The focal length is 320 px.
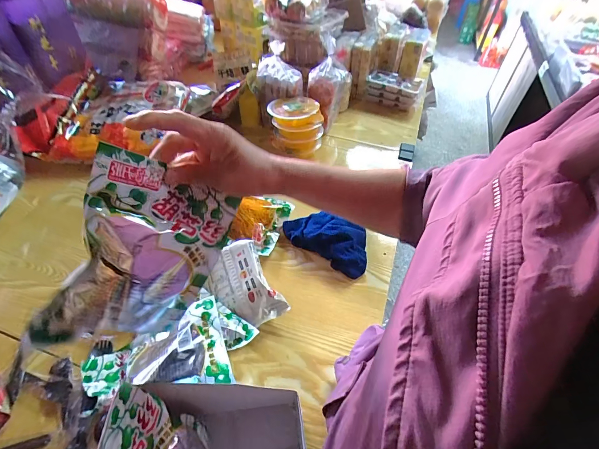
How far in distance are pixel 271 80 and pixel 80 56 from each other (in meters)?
0.59

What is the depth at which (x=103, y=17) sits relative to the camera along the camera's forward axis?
100.9 centimetres

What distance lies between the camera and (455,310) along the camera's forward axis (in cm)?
15.9

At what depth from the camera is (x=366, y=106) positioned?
1133 mm

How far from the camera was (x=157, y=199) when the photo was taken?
30.5cm

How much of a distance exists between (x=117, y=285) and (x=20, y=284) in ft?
1.52

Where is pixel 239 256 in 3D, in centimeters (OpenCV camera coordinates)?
(-11.0, 6.0, 59.3)

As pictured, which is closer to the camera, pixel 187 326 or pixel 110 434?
pixel 110 434

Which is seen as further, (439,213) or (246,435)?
(246,435)

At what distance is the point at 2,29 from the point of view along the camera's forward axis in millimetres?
736

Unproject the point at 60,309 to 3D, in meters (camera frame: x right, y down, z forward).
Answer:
(-0.226, 0.081, 0.303)

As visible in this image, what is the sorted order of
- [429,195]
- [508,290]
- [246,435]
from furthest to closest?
1. [246,435]
2. [429,195]
3. [508,290]

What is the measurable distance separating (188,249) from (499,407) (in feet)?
0.98

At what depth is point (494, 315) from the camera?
15.0 cm

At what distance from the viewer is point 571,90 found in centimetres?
146.0

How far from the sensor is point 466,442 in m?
0.14

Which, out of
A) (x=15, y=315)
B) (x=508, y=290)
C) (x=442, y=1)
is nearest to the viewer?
(x=508, y=290)

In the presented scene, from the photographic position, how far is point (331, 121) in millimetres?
1005

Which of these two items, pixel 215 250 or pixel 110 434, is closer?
pixel 110 434

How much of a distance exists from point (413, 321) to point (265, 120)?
3.069 ft

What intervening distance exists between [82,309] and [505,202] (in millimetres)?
358

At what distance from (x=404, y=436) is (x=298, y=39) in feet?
3.83

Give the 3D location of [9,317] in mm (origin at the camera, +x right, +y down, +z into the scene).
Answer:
(-509, 163, 562)
